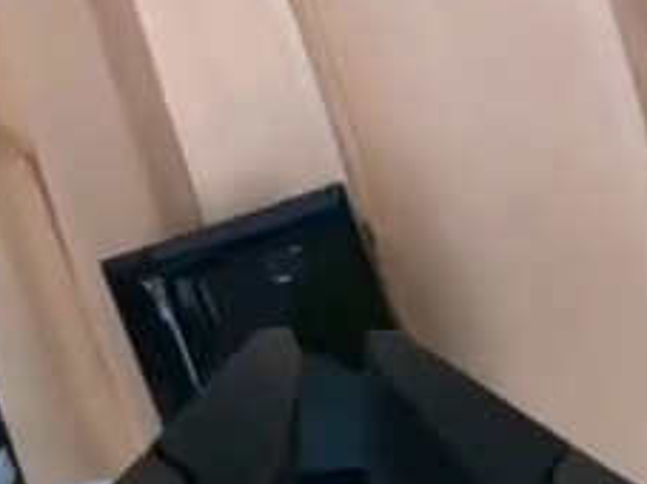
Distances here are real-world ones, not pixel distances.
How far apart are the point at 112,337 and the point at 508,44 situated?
11.7 cm

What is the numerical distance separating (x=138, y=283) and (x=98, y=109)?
1.61 inches

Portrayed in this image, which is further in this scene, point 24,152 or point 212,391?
point 24,152

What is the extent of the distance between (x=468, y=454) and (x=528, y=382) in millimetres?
85

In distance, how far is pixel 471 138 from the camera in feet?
0.488

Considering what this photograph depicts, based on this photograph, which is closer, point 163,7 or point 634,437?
point 634,437

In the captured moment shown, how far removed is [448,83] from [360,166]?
0.074 feet

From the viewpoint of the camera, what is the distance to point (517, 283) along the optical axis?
0.498ft

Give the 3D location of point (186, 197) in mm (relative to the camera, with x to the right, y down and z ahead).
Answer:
(-28, -9, 187)

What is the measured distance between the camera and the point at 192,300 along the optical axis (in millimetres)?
173

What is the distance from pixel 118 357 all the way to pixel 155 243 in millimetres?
45

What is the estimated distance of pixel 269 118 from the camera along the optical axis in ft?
0.556

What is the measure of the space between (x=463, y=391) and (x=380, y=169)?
3.01 inches

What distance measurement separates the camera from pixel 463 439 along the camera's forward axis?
77 mm

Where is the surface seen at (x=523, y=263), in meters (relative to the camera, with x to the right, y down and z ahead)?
(0.032, 0.003, 0.150)

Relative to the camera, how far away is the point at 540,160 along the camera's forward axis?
144mm

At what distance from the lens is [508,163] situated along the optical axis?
14.7 cm

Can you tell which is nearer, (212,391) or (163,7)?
(212,391)

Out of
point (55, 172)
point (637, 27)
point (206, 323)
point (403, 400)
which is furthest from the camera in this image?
point (55, 172)

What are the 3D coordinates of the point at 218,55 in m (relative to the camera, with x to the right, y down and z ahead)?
(-0.020, -0.035, 0.172)

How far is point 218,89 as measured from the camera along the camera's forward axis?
17.4 centimetres

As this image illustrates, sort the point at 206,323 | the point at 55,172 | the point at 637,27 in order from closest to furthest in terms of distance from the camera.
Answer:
1. the point at 637,27
2. the point at 206,323
3. the point at 55,172

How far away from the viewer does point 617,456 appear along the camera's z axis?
151 millimetres
